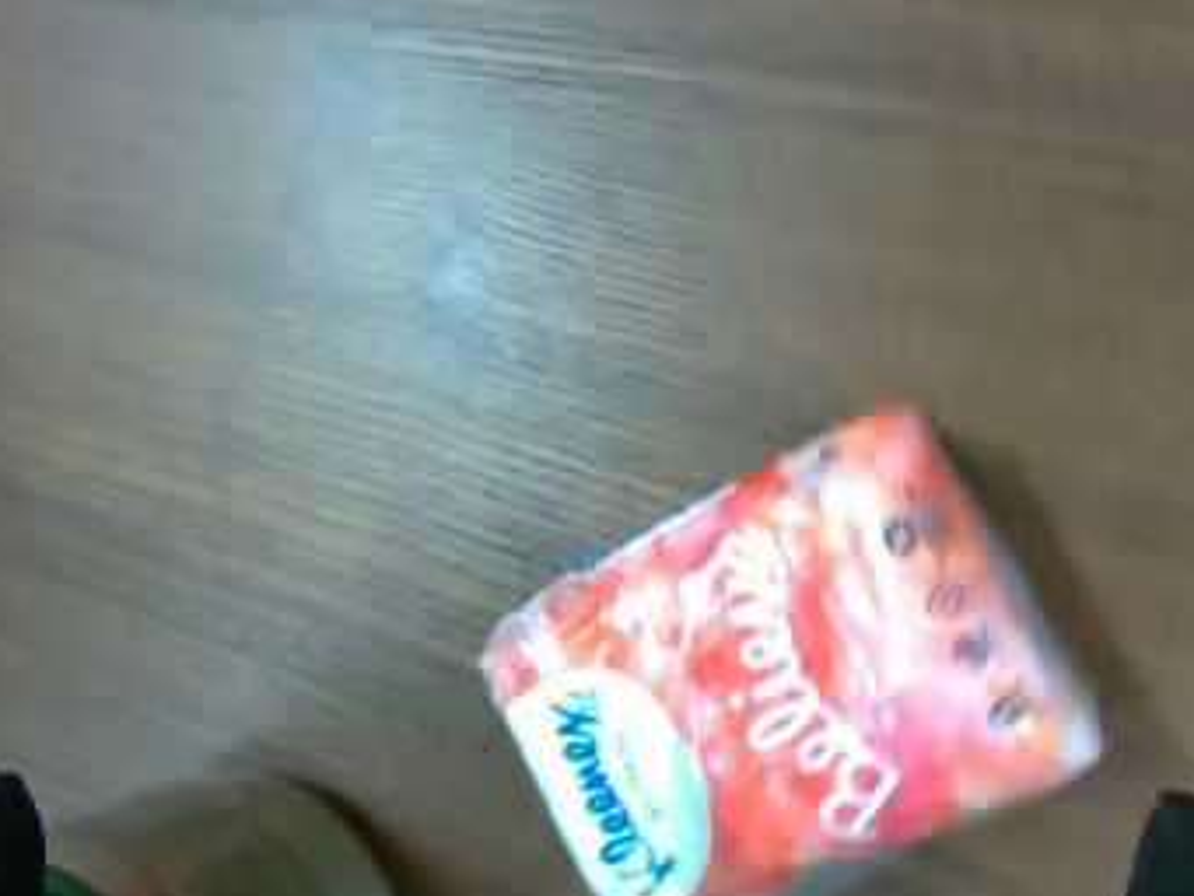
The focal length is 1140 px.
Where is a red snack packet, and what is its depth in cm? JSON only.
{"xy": [793, 673], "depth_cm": 15.1}
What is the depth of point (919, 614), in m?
0.15
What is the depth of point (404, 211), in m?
0.21
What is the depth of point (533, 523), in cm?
19.7
